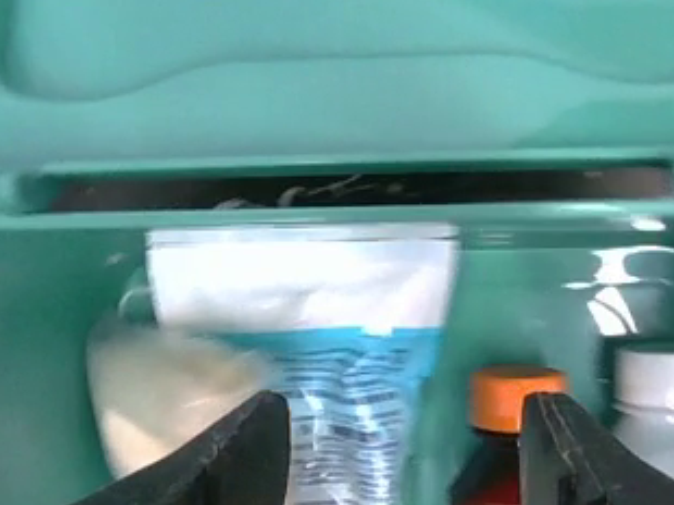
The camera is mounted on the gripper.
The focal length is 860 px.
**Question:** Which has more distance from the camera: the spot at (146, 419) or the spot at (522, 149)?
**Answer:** the spot at (146, 419)

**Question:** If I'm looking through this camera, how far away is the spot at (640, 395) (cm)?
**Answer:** About 24.0 centimeters from the camera.

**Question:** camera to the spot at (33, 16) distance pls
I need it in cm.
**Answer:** The camera is 21.8 centimeters from the spot at (33, 16).

